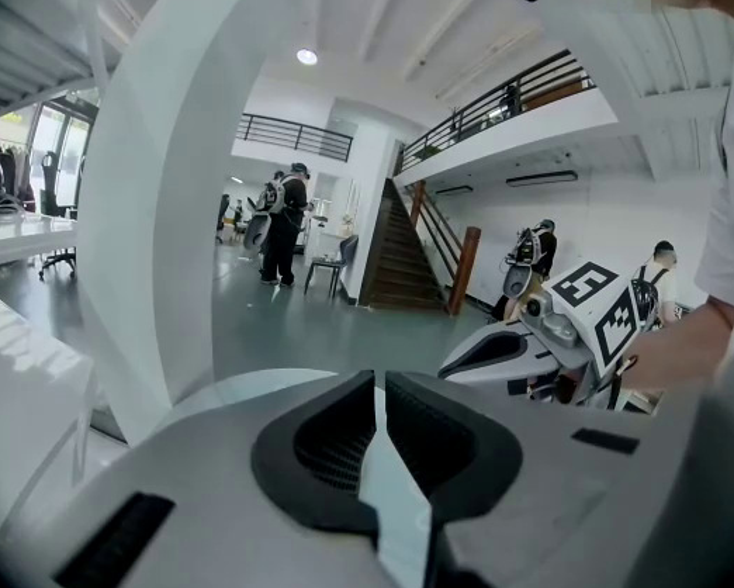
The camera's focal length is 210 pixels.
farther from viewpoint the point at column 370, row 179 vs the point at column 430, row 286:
the point at column 430, row 286
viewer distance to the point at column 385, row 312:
2.6 metres
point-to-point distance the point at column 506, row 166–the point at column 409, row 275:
2.5 metres
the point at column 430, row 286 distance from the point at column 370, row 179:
1.8 metres
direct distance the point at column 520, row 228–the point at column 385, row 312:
2.6 metres
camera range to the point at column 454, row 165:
3.1 metres
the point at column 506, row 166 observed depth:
2.7 metres
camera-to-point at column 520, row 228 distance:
2.9 metres
